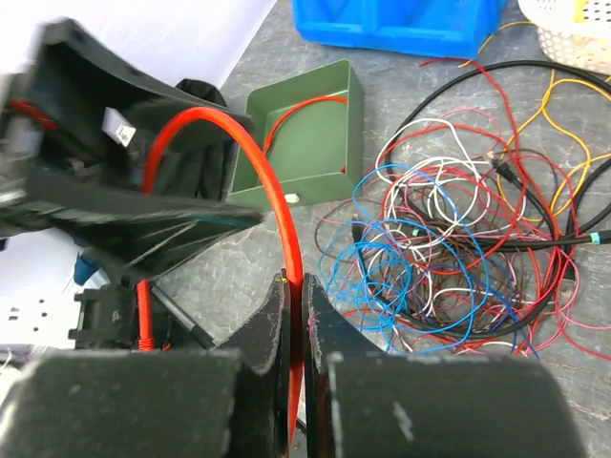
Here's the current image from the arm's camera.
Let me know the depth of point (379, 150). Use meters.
0.523 m.
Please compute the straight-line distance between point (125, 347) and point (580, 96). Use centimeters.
63.2 cm.
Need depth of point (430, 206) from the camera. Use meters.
0.453 m.
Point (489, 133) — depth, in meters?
0.456 m.
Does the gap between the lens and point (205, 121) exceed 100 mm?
Yep.
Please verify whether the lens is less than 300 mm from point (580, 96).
Nope.
